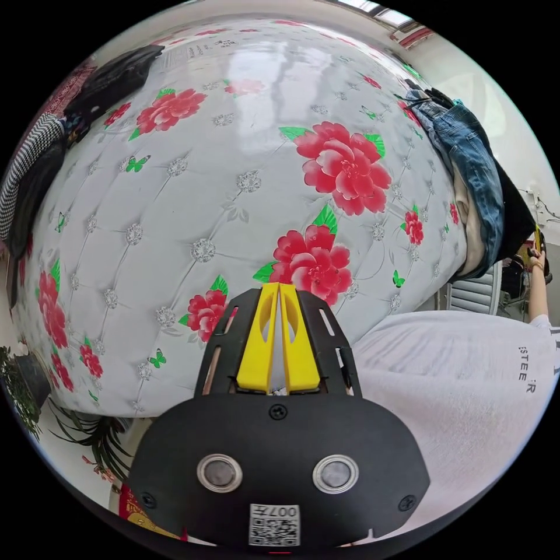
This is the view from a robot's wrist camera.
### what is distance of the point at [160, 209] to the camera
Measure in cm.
17 centimeters.

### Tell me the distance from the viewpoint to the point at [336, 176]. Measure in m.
0.21 meters.

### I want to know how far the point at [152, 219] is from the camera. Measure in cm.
17 centimeters.

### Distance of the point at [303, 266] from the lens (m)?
0.22 meters.

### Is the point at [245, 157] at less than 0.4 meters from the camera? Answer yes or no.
Yes.

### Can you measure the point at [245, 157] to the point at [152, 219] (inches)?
6 inches.

